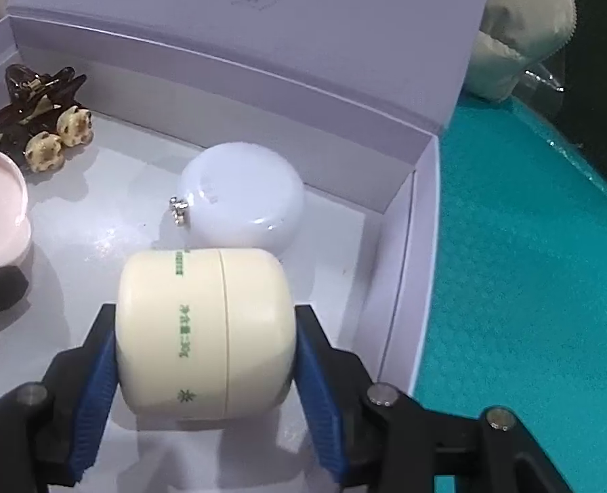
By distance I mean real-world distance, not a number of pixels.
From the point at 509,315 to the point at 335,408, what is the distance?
149 millimetres

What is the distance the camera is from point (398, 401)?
3.39 inches

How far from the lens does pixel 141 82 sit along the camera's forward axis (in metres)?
0.170

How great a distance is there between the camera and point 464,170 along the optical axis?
23.7cm

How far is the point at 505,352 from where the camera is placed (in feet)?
0.606

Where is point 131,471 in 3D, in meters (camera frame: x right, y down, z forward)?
(-0.054, 0.080, 0.120)

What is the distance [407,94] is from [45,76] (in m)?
0.157

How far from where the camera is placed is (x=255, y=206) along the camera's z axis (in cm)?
14.4

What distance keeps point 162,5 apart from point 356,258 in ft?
0.449

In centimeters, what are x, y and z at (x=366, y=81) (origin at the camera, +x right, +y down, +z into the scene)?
(2.7, -6.2, 15.2)

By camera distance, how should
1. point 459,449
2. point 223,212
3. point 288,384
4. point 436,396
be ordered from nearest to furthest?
point 459,449 → point 288,384 → point 223,212 → point 436,396

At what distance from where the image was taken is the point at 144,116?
0.608ft

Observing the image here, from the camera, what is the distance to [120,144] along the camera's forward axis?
18.5 cm

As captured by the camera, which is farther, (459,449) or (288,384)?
(288,384)

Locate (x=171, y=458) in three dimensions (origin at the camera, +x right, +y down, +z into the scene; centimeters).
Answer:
(-4.2, 7.5, 12.7)

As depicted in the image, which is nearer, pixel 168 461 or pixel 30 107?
pixel 168 461

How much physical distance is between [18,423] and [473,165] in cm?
25.5

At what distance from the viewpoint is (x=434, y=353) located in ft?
0.575

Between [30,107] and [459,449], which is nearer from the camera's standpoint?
[459,449]

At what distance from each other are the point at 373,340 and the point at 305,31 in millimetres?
116

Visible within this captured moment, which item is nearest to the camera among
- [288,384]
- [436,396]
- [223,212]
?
[288,384]

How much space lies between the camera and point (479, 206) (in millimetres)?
225

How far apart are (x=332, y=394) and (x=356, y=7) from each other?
132mm
